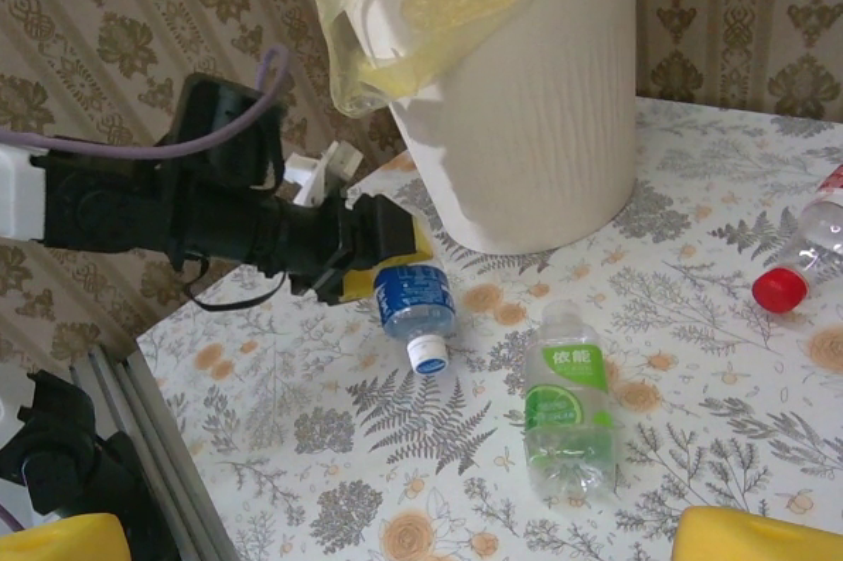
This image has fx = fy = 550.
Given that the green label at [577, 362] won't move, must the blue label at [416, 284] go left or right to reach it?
Right.
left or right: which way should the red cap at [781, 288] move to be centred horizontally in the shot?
Left.
